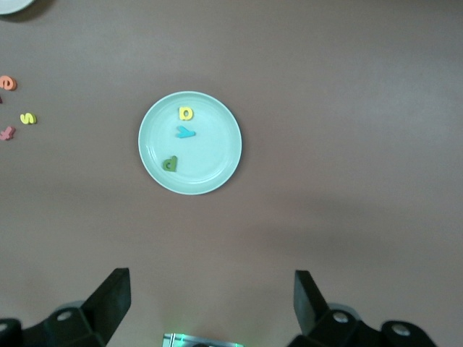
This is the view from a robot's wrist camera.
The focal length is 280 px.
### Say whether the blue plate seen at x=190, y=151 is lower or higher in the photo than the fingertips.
Higher.

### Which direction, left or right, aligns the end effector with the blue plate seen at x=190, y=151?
Left.

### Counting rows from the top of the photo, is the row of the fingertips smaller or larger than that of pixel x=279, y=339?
Smaller.

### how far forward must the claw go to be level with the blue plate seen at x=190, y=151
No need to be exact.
0.41 metres.

